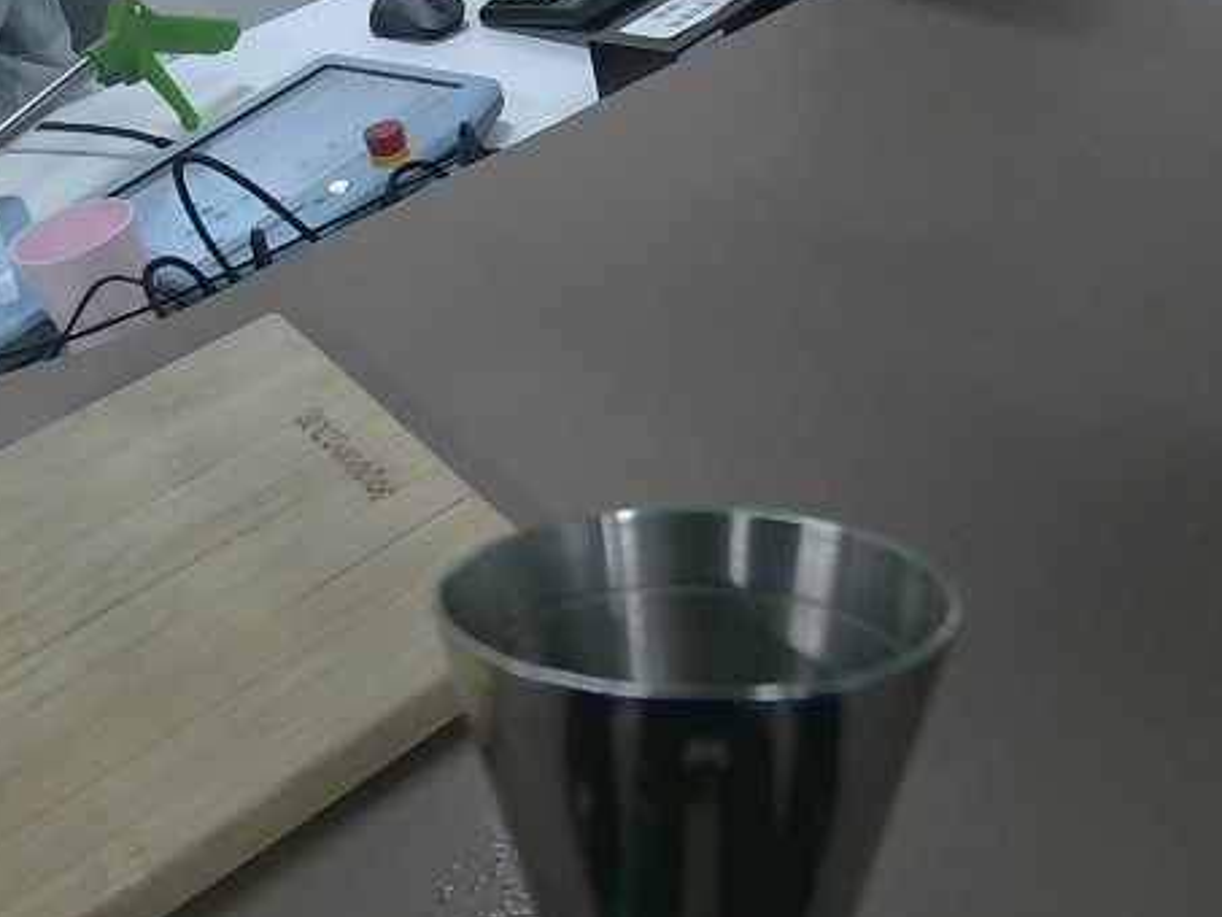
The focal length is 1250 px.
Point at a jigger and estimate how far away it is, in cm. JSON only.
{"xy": [697, 716], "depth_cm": 14.3}
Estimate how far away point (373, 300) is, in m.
0.577
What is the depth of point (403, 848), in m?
0.335
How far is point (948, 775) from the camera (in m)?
0.321
